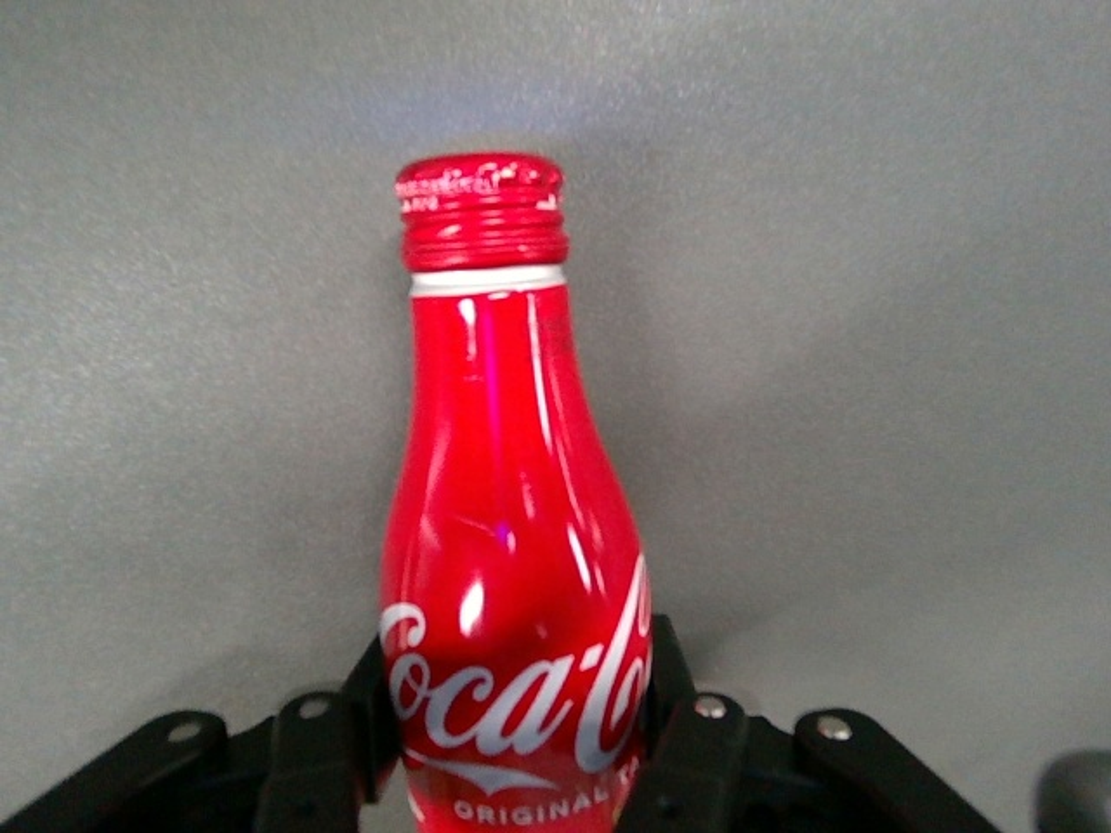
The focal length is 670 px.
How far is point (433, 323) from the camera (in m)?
0.115
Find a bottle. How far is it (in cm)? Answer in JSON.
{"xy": [514, 625], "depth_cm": 11.1}
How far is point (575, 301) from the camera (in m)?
0.144
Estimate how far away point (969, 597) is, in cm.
17.2
